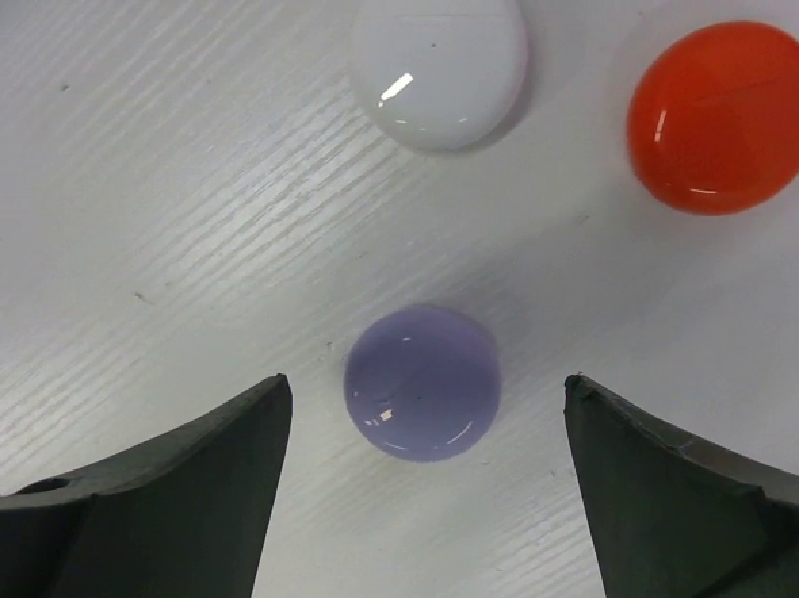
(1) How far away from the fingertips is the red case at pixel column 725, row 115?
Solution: 0.105 m.
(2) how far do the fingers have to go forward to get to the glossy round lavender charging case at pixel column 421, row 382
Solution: 0.005 m.
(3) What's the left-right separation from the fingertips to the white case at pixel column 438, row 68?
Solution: Right 0.003 m.
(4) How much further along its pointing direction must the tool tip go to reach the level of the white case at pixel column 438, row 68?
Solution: 0.060 m.
